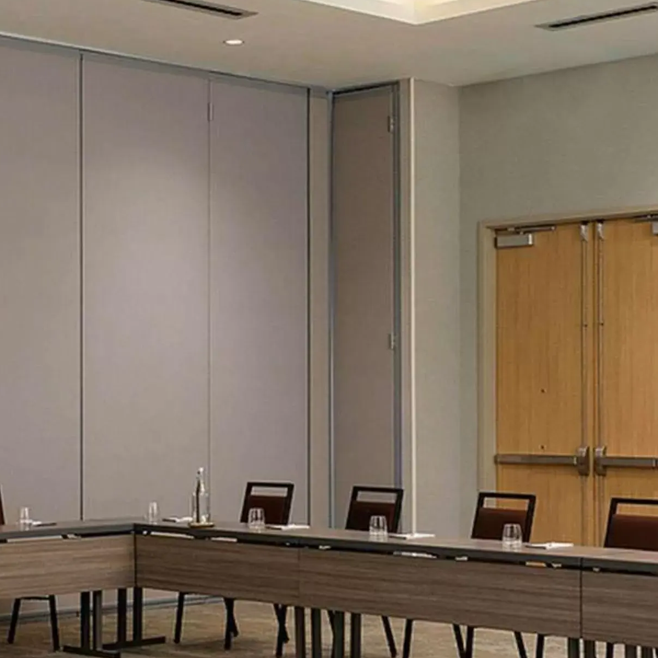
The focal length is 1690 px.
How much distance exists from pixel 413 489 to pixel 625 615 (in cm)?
477

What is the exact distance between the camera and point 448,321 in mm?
11658

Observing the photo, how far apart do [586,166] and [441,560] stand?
4386 mm

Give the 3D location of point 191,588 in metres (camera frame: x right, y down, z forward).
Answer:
(-0.68, 1.29, 8.35)

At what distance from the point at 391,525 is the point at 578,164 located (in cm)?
334

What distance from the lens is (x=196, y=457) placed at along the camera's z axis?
1097 cm

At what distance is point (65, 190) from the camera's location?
1034 cm

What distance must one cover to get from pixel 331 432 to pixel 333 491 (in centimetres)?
41

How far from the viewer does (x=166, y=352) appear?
10840 mm

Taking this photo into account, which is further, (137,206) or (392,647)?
(137,206)

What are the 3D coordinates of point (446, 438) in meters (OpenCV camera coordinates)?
(0.81, 0.75, 11.60)

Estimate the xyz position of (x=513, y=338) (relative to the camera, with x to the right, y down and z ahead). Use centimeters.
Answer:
(125, 6, 1150)

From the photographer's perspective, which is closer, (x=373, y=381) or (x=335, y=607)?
(x=335, y=607)

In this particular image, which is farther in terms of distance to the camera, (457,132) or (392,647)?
(457,132)

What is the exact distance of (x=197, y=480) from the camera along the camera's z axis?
906cm

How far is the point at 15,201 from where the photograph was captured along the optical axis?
33.1ft

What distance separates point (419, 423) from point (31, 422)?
8.89 feet

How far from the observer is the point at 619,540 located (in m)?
7.81

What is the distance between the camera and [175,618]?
397 inches

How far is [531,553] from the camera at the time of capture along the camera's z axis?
704cm

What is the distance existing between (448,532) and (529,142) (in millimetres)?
2693
